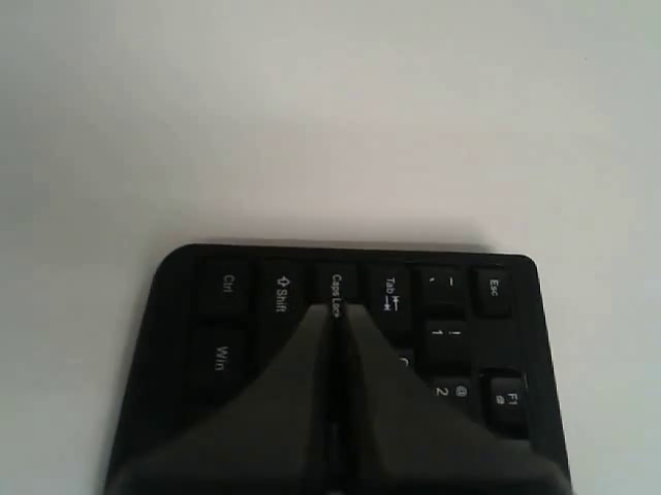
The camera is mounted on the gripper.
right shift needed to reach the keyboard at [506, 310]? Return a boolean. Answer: True
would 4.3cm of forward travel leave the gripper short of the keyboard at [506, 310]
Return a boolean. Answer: True
